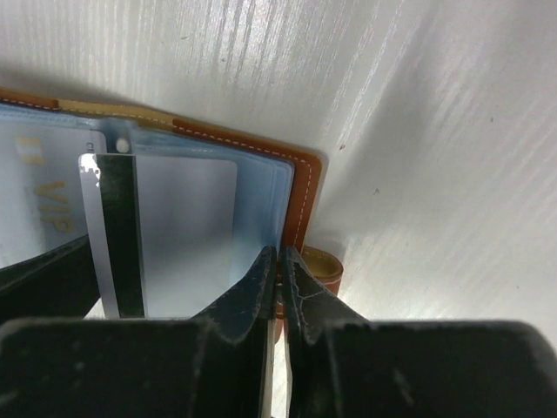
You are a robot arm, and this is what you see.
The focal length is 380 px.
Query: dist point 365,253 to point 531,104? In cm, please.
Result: It's about 7.4 centimetres.
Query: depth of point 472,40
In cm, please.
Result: About 10.7 centimetres.
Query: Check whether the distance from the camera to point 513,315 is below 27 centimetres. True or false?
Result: true
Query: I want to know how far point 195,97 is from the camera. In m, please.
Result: That's 0.135 metres.
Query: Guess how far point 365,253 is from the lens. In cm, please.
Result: Maybe 15.0 centimetres.
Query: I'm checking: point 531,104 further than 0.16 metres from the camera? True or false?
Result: false
